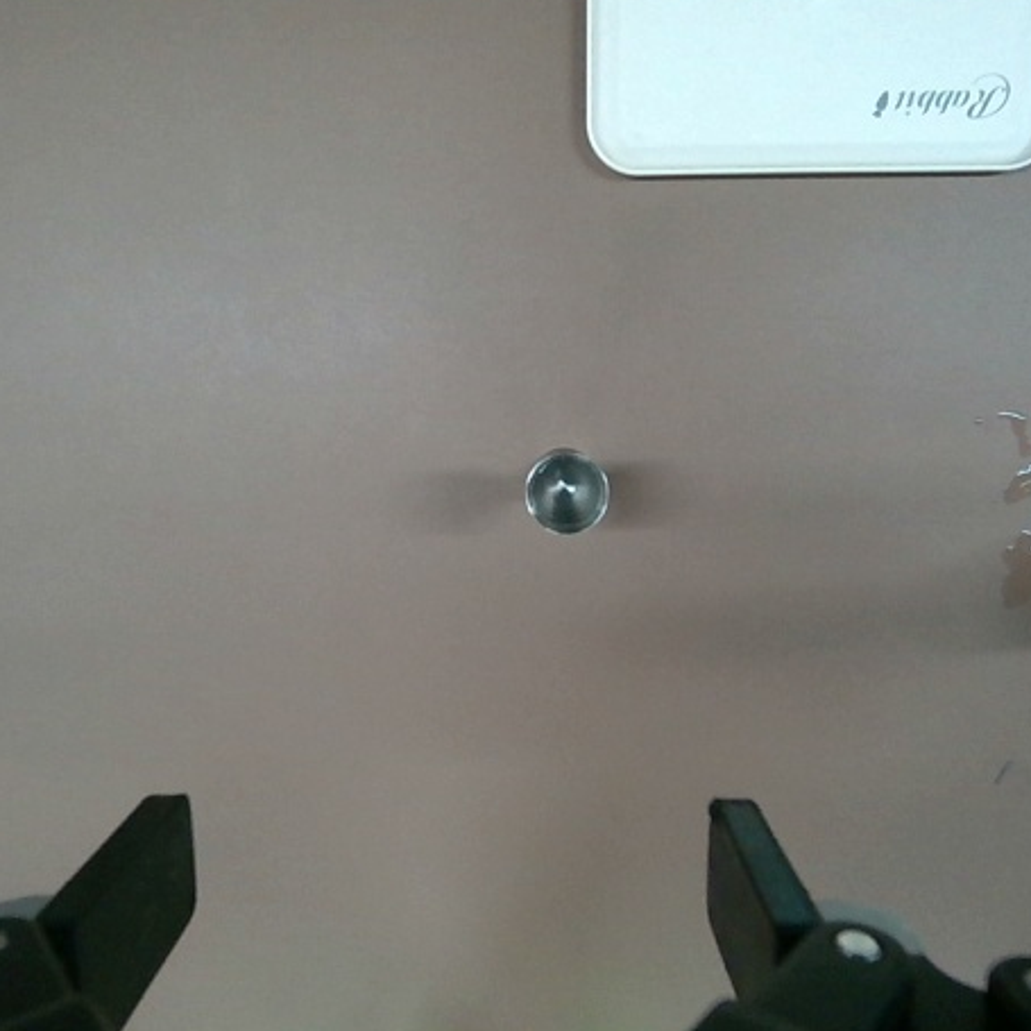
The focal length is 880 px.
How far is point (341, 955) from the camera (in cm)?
67.6
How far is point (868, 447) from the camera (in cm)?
60.6
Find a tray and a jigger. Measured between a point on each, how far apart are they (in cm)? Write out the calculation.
Tray: at (830, 69), depth ≈ 57.0 cm
Jigger: at (567, 490), depth ≈ 60.1 cm
Offset across the image ≈ 32.3 cm
Depth offset = 60.1 − 57.0 = 3.1 cm
Total distance = √(offset across the image² + depth offset²) = √(32.3² + 3.1²) = 32.4 cm
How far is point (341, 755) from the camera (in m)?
0.65
